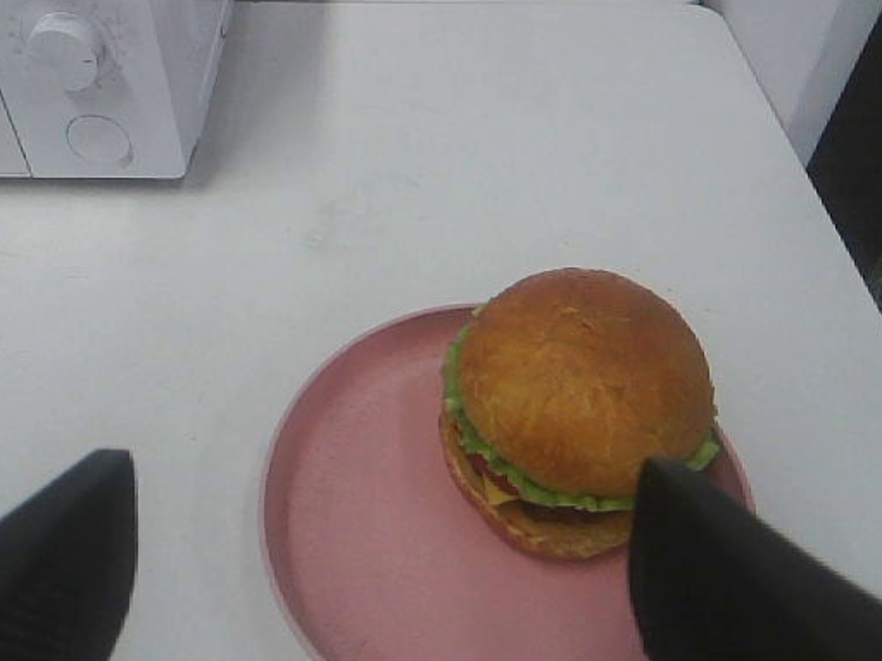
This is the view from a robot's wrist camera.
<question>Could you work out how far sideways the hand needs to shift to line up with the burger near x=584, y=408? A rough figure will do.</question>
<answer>right 74 mm</answer>
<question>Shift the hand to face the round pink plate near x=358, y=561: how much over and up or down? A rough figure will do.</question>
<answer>left 10 mm; down 164 mm</answer>
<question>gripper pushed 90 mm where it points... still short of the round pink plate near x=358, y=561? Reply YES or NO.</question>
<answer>YES</answer>
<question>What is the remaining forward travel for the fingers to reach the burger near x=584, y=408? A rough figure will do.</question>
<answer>178 mm</answer>
